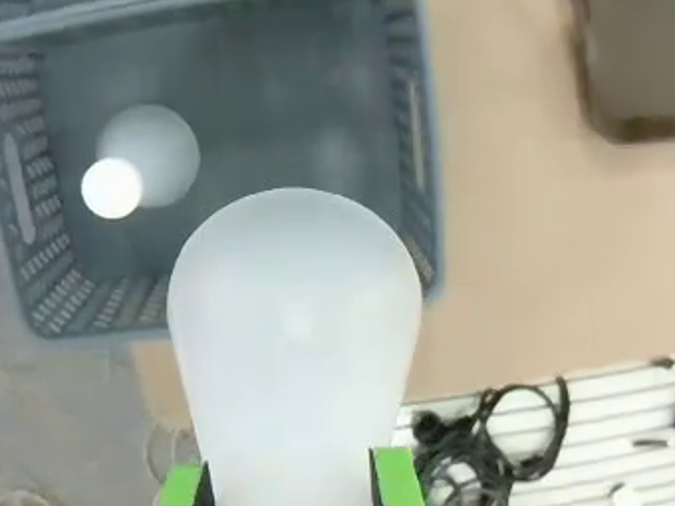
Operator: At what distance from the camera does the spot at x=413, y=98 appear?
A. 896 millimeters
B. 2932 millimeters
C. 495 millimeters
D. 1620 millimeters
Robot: C
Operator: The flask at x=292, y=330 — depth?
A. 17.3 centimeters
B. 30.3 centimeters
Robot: A
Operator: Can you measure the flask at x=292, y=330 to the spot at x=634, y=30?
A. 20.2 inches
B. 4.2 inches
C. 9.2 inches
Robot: A
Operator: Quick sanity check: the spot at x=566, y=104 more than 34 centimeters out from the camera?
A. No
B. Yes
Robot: B
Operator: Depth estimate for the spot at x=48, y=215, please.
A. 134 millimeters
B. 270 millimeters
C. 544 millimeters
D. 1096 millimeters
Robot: C
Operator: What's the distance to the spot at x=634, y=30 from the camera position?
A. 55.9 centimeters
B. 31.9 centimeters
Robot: A
